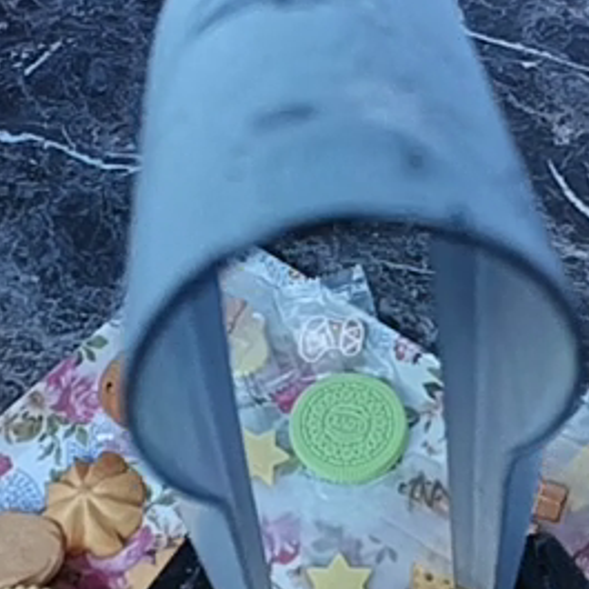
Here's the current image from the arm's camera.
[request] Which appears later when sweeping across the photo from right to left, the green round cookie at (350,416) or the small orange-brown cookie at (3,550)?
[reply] The small orange-brown cookie
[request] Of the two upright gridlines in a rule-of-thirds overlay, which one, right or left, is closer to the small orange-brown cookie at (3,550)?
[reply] Left
